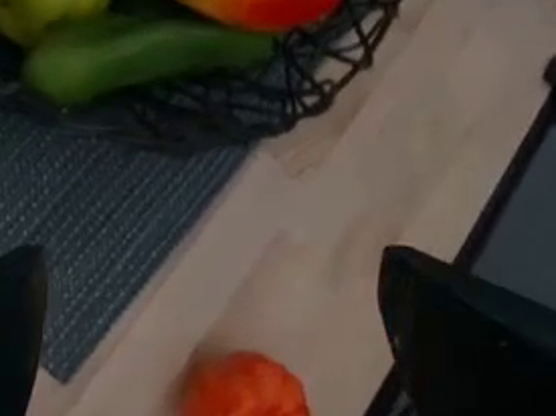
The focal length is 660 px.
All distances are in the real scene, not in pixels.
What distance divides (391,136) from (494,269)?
150.0cm

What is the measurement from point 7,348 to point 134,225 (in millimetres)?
324

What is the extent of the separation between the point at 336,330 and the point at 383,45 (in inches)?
8.55

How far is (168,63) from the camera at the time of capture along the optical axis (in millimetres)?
321

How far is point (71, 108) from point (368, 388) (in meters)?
0.333

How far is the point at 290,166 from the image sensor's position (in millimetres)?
469

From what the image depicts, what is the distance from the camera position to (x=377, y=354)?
524mm

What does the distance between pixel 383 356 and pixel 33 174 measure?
0.996ft

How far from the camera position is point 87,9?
0.993ft

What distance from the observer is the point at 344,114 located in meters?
0.496

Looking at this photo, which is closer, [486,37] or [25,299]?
[25,299]

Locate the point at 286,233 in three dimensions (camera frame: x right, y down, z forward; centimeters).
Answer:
(0.4, 1.7, 47.0)

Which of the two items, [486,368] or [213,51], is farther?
[213,51]

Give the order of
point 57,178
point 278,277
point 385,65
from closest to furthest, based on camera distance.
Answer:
point 57,178
point 278,277
point 385,65

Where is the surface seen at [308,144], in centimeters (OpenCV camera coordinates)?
(2.0, -4.6, 47.7)

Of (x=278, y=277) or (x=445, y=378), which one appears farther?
(x=278, y=277)

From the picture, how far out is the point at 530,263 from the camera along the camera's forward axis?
2.010 m

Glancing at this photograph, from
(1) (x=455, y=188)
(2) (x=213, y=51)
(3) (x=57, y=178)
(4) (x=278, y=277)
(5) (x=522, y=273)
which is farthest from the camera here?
(5) (x=522, y=273)

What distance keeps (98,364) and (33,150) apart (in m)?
0.136

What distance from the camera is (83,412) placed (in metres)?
0.388

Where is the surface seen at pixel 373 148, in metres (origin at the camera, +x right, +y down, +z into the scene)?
(0.069, -0.046, 0.513)

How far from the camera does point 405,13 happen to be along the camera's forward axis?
1.727 feet

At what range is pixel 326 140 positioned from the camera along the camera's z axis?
487 mm
